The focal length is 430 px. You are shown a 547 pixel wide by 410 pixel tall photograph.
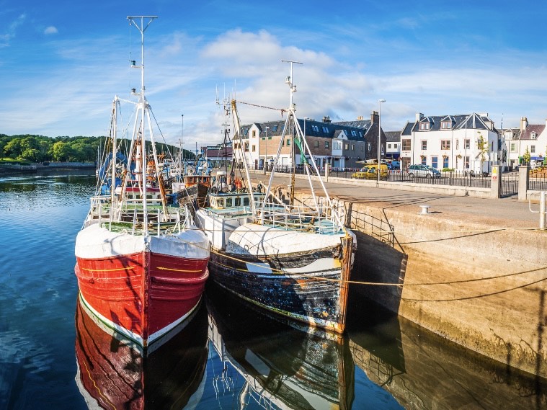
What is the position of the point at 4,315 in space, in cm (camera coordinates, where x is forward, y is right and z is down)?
(1631, -1020, 421)

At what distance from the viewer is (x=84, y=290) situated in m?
15.9

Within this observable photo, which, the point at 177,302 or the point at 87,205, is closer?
the point at 177,302

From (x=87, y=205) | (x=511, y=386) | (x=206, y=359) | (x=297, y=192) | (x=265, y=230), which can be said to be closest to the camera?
(x=511, y=386)

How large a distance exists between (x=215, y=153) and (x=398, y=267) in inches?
1537

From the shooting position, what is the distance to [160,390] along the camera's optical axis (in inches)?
463

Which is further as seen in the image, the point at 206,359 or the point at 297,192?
the point at 297,192

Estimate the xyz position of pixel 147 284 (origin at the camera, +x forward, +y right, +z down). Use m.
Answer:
(13.14, -3.86, 2.45)

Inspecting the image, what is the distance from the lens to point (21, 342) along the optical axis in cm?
1414

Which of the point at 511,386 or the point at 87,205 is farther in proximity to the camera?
the point at 87,205

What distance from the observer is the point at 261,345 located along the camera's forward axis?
1476 centimetres

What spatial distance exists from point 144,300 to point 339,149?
63.5m

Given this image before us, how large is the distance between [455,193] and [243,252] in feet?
51.9

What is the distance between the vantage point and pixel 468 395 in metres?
11.6

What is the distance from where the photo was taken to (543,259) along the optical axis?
12.3 m

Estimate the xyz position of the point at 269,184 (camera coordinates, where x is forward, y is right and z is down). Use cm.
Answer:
(1795, -15, -85)

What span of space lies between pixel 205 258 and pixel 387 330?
7149 mm

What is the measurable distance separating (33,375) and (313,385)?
26.3 feet

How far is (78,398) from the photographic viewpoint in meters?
11.2

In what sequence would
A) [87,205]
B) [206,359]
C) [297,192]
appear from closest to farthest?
[206,359]
[297,192]
[87,205]

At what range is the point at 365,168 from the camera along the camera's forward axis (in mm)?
52797

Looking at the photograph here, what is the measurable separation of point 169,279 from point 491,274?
10206 millimetres

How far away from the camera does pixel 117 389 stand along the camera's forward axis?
459 inches
